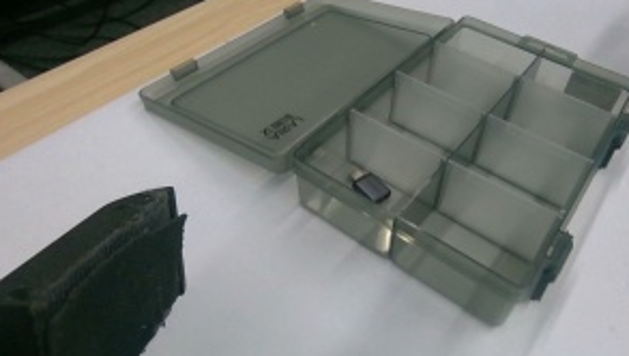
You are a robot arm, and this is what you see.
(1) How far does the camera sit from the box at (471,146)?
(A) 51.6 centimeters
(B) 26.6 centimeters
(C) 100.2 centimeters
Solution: B
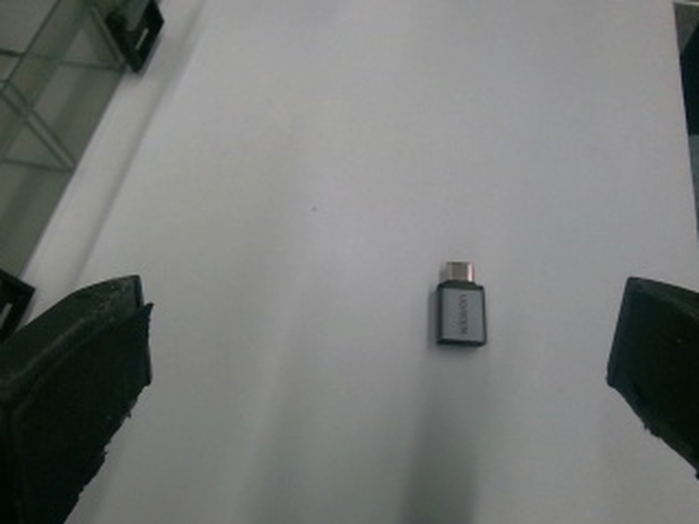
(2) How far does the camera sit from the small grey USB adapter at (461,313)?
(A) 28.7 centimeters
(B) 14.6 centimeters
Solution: B
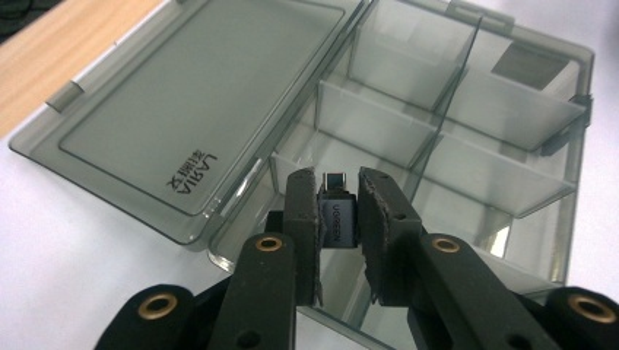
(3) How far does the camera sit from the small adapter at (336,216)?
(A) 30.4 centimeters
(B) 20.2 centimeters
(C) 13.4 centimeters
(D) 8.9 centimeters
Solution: D
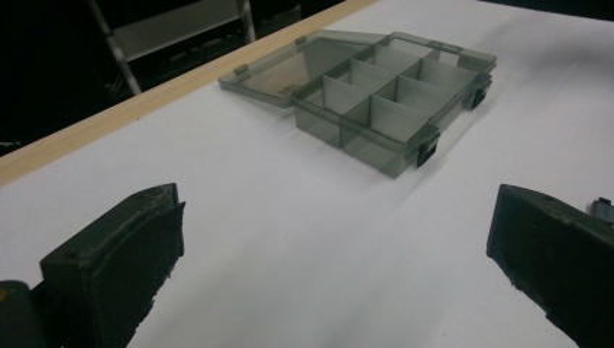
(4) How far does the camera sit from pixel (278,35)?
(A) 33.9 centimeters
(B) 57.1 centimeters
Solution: B
